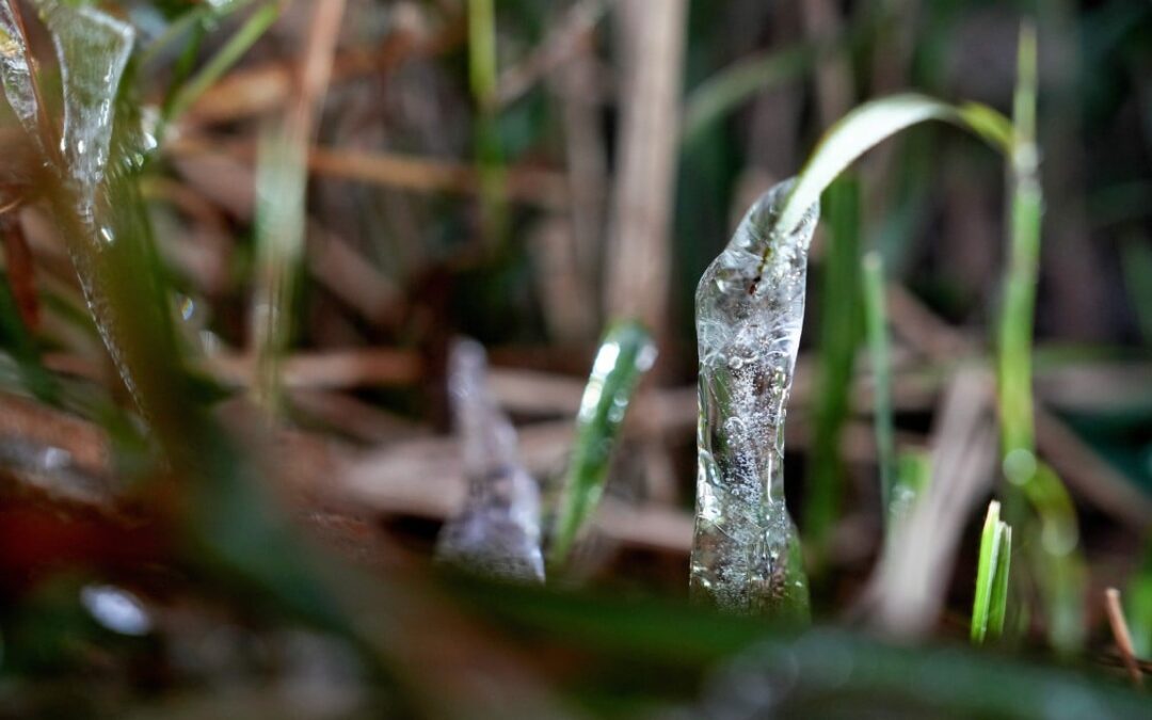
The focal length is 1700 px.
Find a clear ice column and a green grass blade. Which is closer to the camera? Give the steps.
Clear ice column: at (749, 416), depth ≈ 12.7 cm
Green grass blade: at (1016, 383), depth ≈ 16.3 cm
Comparison: 12.7 < 16.3
Answer: clear ice column
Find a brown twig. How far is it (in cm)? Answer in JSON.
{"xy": [397, 171], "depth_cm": 22.6}
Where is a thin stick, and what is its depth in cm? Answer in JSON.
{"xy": [1122, 635], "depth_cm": 13.6}
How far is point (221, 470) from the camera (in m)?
0.095
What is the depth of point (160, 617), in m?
0.111
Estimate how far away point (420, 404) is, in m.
0.220
